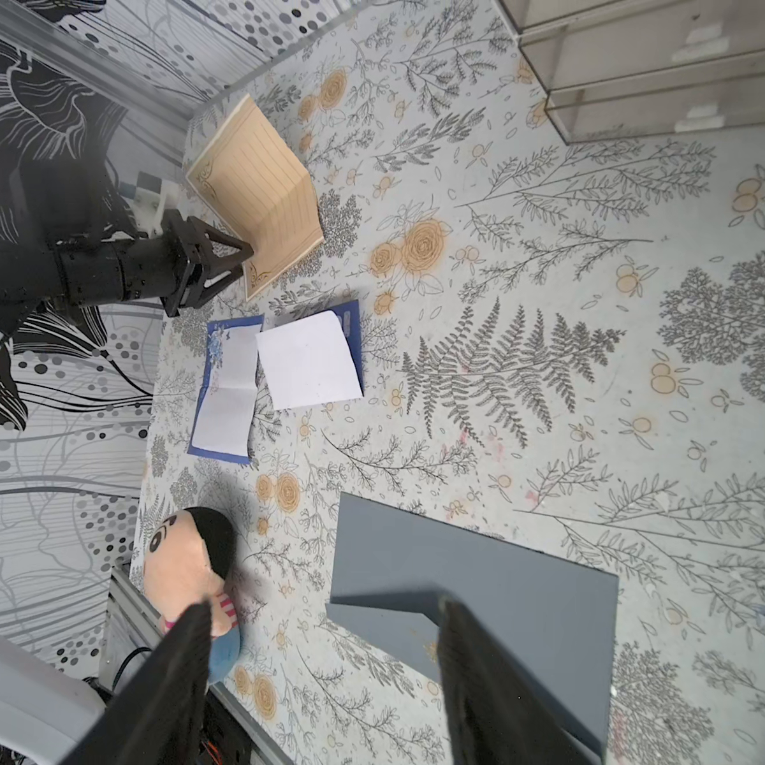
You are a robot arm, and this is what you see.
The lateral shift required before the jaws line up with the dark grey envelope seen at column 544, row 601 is 14 centimetres to the right.
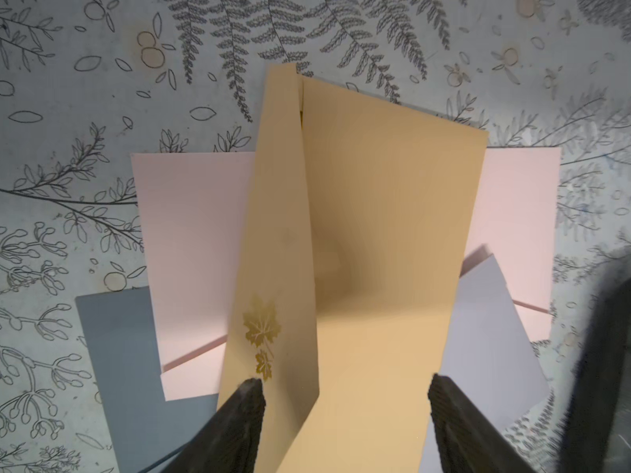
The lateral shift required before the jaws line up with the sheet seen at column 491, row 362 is 9 centimetres to the right.
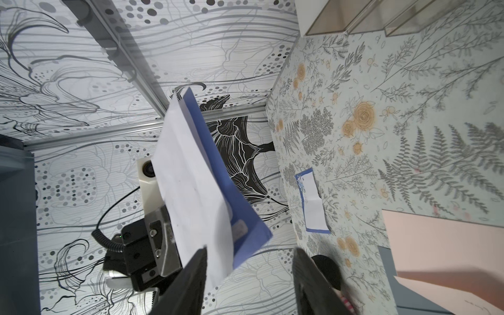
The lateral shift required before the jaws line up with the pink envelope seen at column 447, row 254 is 24 centimetres to the right.
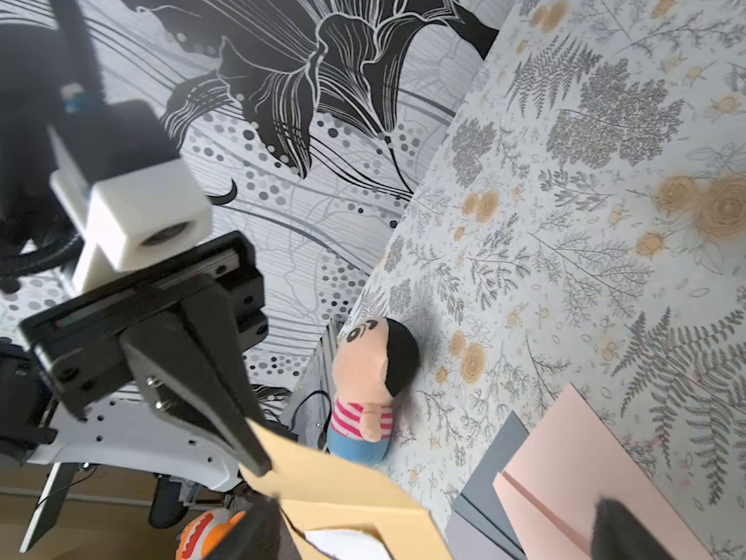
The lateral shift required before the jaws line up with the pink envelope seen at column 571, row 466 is 10 centimetres to the right.
